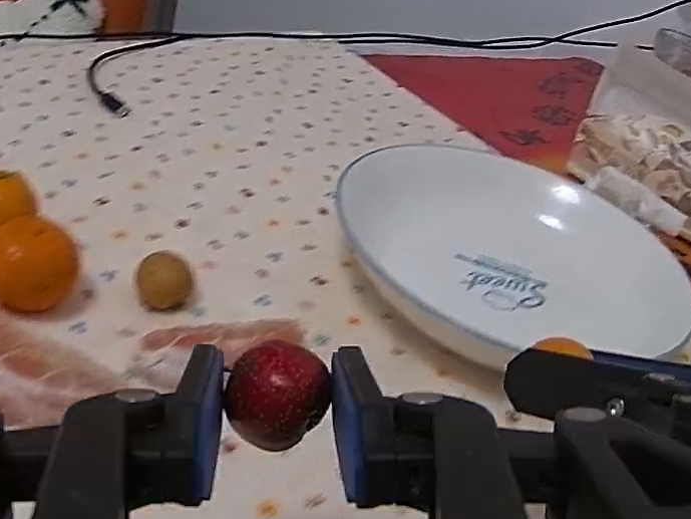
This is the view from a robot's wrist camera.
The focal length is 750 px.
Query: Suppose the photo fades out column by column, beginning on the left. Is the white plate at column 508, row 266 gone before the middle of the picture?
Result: No
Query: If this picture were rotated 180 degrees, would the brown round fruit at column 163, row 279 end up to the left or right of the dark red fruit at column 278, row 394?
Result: Right
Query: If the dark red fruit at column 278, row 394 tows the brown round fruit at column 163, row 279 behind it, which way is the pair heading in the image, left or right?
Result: Right
